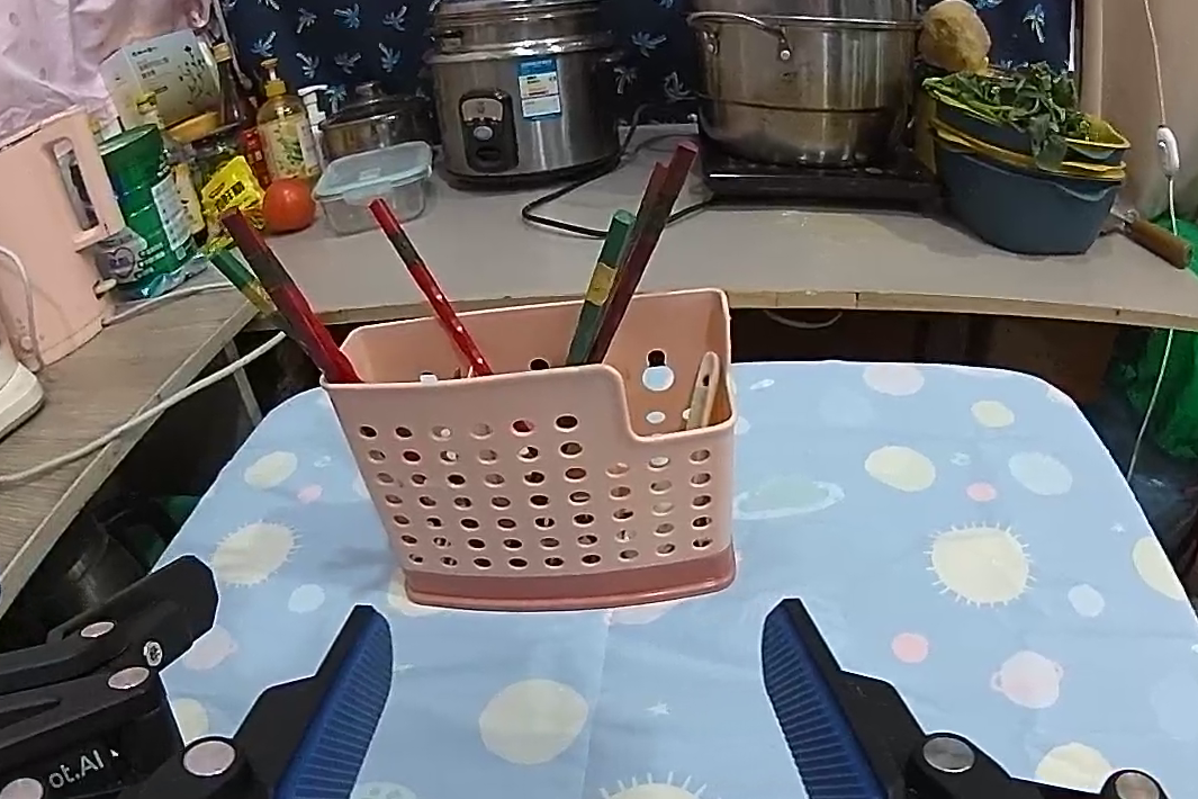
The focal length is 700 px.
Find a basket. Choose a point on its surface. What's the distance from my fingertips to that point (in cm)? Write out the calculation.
Where the fingertips would meet: pixel (583, 636), depth ≈ 12.9 cm
Basket: pixel (531, 486), depth ≈ 32.0 cm
Ahead = object depth - fingertip depth = 32.0 - 12.9 = 19.1 cm
Right of the fingertips ≈ -2.2 cm
Down from the fingertips ≈ -1.7 cm
Straight-line distance = sqrt(ahead^2 + right^2 + down^2) = sqrt(19.1^2 + (-2.2)^2 + (-1.7)^2) = 19.3 cm
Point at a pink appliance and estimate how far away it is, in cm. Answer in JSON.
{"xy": [38, 197], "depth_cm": 52.0}
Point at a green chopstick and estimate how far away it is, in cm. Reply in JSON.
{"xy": [594, 304], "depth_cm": 25.4}
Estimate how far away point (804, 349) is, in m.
0.616
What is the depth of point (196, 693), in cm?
33.6
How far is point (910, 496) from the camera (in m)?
0.394
